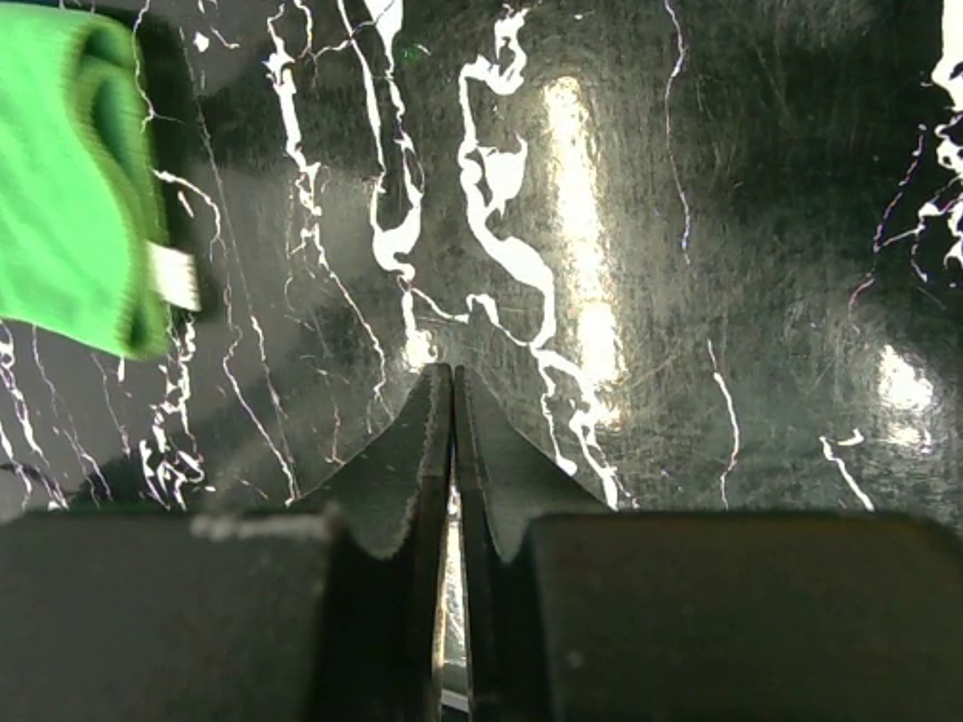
> camera to the green towel located at (0, 195) distance pls
Answer in a sentence.
Measured from the camera, the green towel located at (0, 195) is 30.0 centimeters away.
> Estimate how far the green towel located at (0, 195) sits to the left or right of the gripper tips. Answer in a sentence.
Measured sideways from the fingers, the position of the green towel located at (0, 195) is 18.4 centimeters to the left.
